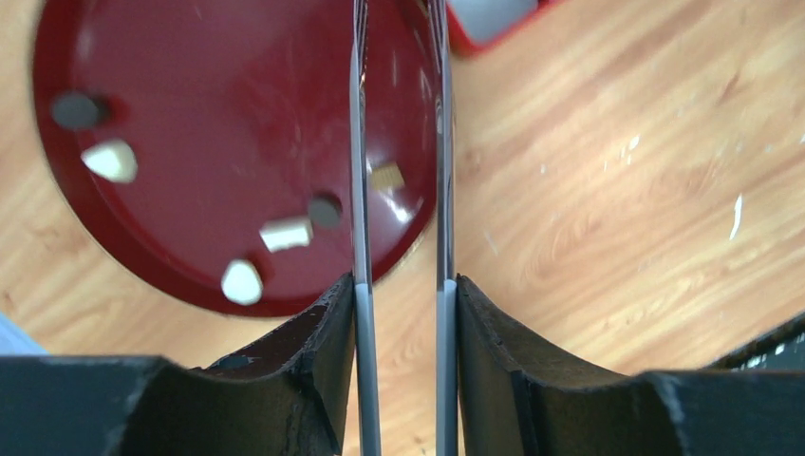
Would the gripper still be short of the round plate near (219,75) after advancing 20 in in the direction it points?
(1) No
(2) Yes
1

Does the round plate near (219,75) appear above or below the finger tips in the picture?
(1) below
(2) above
2

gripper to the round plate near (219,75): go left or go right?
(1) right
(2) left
2

